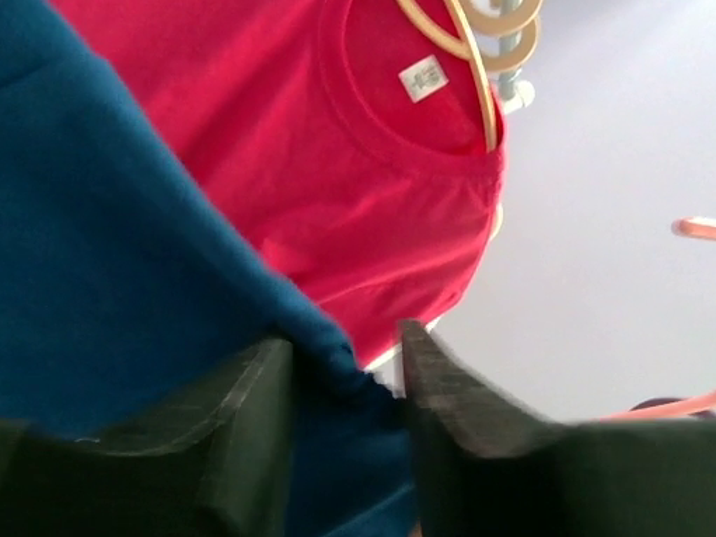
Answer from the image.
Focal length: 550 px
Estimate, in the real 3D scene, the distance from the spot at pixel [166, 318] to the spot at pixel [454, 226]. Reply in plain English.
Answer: It comes to 30.3 cm.
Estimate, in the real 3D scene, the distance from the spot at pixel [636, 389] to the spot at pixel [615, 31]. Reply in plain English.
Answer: It comes to 52.0 cm.
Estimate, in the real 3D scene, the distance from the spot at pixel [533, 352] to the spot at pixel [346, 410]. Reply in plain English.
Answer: It comes to 64.5 cm.
